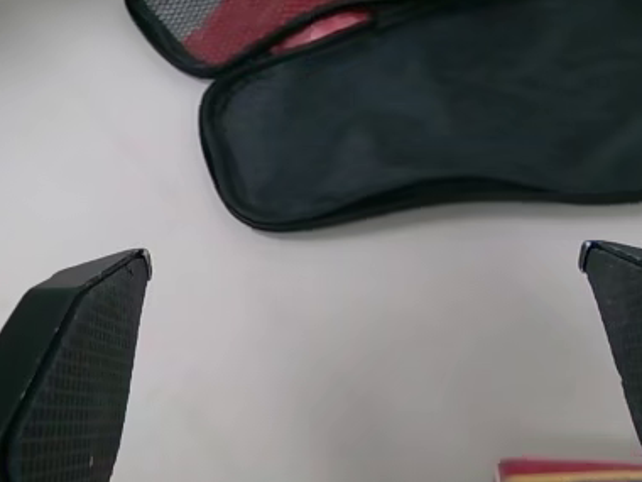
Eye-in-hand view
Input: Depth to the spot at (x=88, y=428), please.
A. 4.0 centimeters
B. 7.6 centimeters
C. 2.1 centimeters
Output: B. 7.6 centimeters
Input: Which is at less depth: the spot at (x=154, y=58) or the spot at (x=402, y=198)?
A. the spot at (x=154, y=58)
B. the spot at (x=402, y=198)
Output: B. the spot at (x=402, y=198)
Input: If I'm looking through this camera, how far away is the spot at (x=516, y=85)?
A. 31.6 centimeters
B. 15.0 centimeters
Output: A. 31.6 centimeters
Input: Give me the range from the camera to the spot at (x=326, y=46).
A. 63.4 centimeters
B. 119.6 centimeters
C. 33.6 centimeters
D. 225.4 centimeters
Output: C. 33.6 centimeters
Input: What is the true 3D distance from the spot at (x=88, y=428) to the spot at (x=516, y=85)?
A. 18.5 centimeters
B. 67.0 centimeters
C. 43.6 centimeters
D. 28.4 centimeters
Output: D. 28.4 centimeters
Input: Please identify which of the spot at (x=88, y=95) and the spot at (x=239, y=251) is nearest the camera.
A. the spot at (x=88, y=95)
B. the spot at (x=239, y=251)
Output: B. the spot at (x=239, y=251)
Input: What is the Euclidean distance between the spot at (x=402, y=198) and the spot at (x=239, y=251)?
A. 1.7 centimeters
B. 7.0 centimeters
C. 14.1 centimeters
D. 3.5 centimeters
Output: B. 7.0 centimeters
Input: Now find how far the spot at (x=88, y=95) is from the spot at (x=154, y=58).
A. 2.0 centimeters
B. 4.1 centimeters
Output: B. 4.1 centimeters
